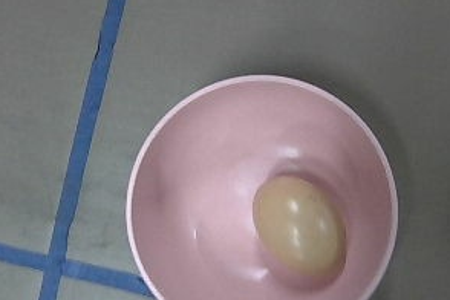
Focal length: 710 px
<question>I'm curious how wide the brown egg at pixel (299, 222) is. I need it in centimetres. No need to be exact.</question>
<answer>Approximately 4 cm.</answer>
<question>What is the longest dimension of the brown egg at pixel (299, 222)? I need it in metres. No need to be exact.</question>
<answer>Approximately 0.06 m.</answer>
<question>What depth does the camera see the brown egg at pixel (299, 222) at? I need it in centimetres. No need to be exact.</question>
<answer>I'd say 37 cm.</answer>
